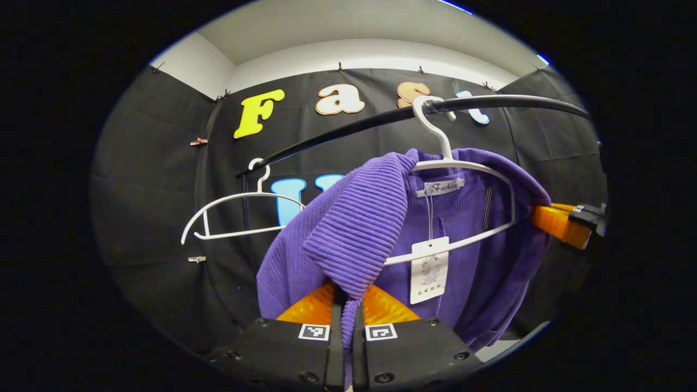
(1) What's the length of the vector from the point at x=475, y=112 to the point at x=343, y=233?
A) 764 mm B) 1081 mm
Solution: B
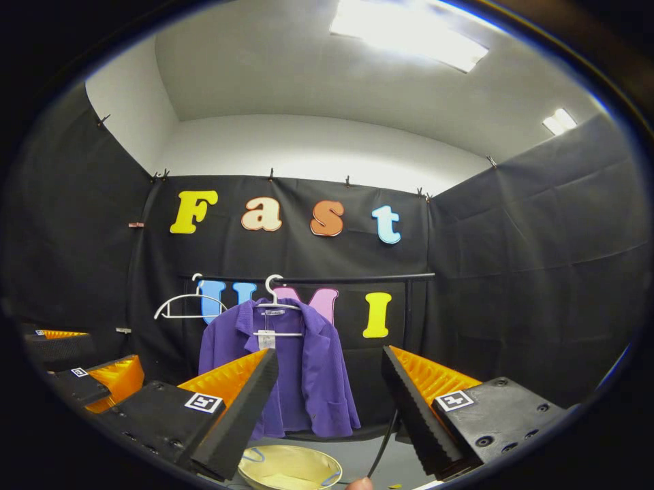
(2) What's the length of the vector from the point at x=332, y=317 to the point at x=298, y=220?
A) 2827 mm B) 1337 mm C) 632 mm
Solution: C
